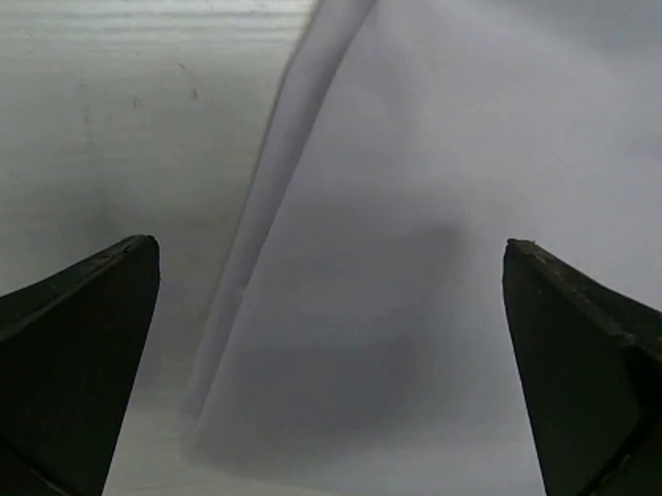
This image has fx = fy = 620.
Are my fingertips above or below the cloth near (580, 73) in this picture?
below

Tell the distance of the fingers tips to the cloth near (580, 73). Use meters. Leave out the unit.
0.121

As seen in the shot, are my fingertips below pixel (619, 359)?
no

